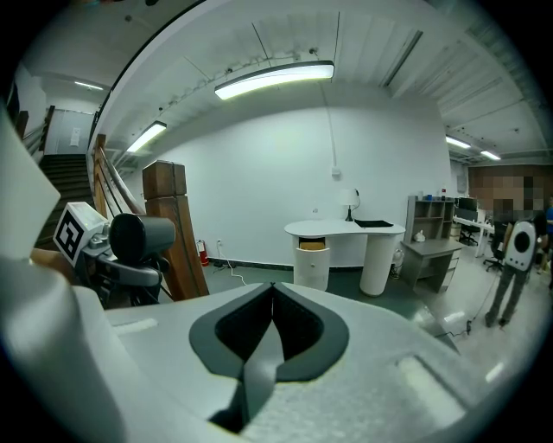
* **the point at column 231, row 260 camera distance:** 2.07 metres
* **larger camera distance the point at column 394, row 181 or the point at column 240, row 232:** the point at column 240, row 232
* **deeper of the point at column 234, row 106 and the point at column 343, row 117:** the point at column 234, row 106
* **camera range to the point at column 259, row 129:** 1.53 metres
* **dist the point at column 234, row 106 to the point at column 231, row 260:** 2.41 metres
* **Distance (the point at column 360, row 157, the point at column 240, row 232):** 1.89 metres
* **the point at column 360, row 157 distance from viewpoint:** 1.32 metres
